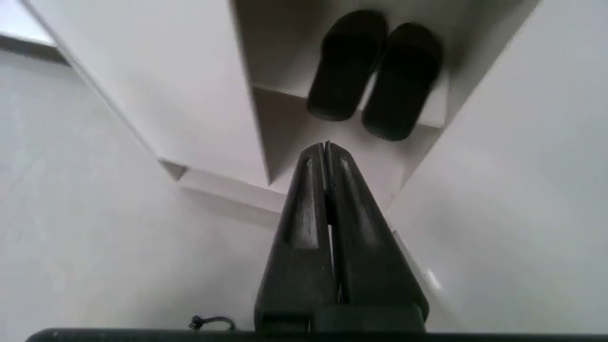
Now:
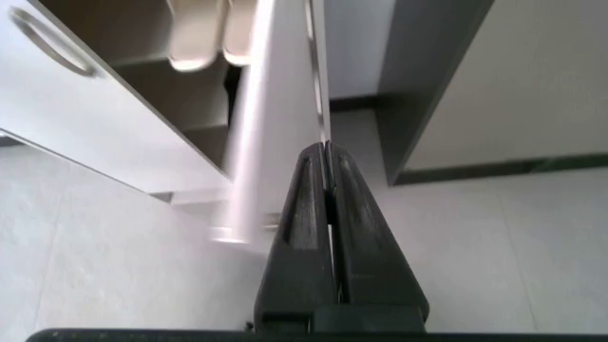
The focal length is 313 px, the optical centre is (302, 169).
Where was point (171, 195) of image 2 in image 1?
[184, 170]
